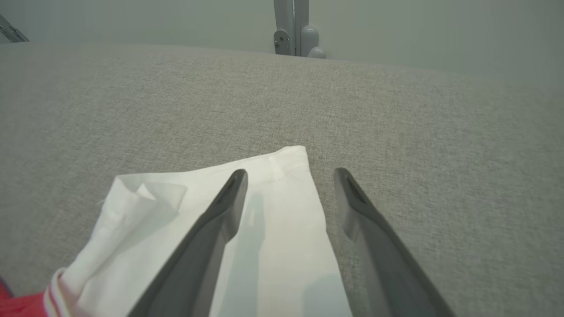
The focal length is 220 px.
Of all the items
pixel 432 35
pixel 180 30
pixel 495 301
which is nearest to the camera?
pixel 495 301

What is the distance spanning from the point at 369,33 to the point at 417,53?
10.1 centimetres

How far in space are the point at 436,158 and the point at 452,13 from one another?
371mm

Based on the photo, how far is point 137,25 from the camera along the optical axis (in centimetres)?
53.9

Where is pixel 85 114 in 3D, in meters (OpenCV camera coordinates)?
(-0.159, -0.037, 0.172)

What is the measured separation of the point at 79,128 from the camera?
164 mm

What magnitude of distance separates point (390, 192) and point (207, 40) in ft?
1.877

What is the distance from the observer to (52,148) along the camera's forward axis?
0.156 metres

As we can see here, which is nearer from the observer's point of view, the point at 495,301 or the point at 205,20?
the point at 495,301

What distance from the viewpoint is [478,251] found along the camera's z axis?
95 millimetres

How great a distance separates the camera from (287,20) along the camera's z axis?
17.53 inches

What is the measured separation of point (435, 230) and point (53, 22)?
973 millimetres

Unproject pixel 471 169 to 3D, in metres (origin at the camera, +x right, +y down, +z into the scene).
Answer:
(0.109, 0.006, 0.120)

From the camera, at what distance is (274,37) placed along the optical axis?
0.479 meters

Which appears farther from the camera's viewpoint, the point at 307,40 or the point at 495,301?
the point at 307,40

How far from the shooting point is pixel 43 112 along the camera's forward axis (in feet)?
0.585

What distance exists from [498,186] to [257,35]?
50.7 centimetres

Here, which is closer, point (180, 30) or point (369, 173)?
point (369, 173)

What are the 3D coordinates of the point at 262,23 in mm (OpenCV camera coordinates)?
(-38, -294, 464)

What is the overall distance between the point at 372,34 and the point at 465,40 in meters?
0.157

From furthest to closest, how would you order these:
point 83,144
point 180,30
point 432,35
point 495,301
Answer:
point 180,30 > point 432,35 > point 83,144 > point 495,301

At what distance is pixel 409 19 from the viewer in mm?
368

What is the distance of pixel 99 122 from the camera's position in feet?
0.541
